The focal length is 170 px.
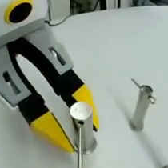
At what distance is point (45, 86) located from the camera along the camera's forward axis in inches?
10.52

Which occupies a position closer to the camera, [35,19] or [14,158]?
[35,19]

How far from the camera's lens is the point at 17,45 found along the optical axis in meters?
0.17

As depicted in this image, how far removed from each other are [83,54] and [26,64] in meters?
0.12

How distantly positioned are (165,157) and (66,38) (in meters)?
0.32

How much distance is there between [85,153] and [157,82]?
0.531ft

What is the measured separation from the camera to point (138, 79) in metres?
0.26

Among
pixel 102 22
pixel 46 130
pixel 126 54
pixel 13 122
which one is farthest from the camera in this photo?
pixel 102 22

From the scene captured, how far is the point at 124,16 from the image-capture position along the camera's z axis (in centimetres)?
47.8

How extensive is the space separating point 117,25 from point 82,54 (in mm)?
166

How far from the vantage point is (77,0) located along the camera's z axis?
2.27 m

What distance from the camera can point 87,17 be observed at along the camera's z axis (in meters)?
0.48

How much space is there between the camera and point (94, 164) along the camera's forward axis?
168 mm

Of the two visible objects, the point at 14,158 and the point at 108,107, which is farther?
the point at 108,107

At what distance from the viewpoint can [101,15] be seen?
19.25 inches

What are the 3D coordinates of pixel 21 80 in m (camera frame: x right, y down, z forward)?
(-0.059, -0.004, 0.152)

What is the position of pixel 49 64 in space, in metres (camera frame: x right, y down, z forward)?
(-0.036, -0.021, 0.175)

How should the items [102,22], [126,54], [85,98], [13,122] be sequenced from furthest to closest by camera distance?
1. [102,22]
2. [126,54]
3. [13,122]
4. [85,98]

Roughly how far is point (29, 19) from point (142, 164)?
18.7cm

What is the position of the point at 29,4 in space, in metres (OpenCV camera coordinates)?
(-0.043, -0.066, 0.123)

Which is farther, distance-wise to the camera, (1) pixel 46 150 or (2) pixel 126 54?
(2) pixel 126 54

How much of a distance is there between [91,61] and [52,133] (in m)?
0.19

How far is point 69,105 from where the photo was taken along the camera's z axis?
174 mm
